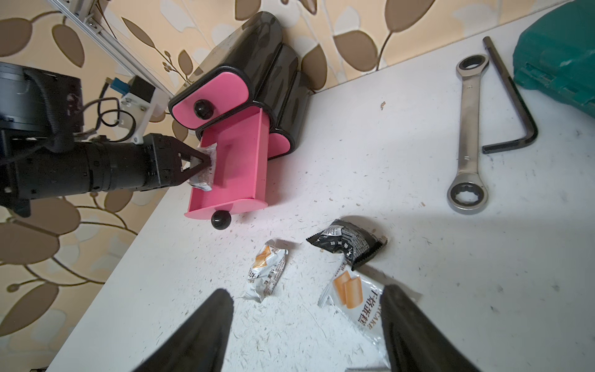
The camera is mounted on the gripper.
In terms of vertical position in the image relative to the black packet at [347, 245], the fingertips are further down.
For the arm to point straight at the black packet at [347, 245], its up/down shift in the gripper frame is 8 cm down.
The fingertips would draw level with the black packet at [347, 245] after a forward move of 12 cm.
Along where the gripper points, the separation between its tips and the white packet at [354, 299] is 7 cm.
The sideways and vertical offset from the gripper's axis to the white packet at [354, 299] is 5 cm right and 10 cm down.
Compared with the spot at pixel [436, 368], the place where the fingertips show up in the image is higher.
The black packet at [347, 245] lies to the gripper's right.
